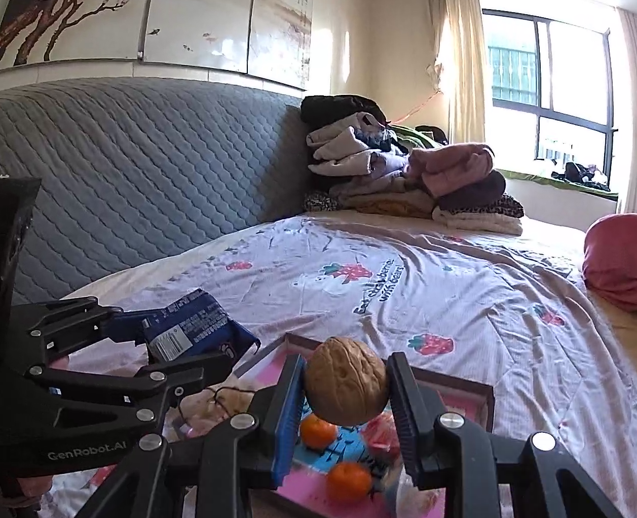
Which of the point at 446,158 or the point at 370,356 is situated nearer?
the point at 370,356

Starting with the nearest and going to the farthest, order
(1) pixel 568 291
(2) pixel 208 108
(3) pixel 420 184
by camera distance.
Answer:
(1) pixel 568 291 < (2) pixel 208 108 < (3) pixel 420 184

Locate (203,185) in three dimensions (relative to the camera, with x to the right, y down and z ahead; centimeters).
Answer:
(-39.6, -25.4, 99.8)

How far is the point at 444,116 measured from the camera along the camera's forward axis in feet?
7.797

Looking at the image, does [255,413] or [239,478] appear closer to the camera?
[239,478]

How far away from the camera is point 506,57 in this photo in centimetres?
244.4

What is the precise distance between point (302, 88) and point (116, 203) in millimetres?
1488

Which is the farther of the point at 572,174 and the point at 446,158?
the point at 572,174

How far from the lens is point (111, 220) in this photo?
2.341 feet

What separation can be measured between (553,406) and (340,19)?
2.730 meters

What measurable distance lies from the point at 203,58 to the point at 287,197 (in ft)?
2.535

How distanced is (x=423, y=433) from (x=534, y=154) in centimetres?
359.9

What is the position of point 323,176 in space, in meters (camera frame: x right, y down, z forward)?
(0.020, -0.395, 1.467)

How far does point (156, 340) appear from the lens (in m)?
0.156

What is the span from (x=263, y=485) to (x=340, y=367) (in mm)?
51

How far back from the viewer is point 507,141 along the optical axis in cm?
273.0

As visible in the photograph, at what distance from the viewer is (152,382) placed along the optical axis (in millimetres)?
116

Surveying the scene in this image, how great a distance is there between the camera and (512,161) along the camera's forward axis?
8.587ft

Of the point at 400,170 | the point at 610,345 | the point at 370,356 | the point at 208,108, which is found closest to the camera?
the point at 370,356

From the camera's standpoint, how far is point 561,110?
2305 mm

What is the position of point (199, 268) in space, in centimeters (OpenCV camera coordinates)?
(-30.2, 1.9, 75.2)

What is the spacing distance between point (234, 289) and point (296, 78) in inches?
63.23

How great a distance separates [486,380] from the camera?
36.2 centimetres
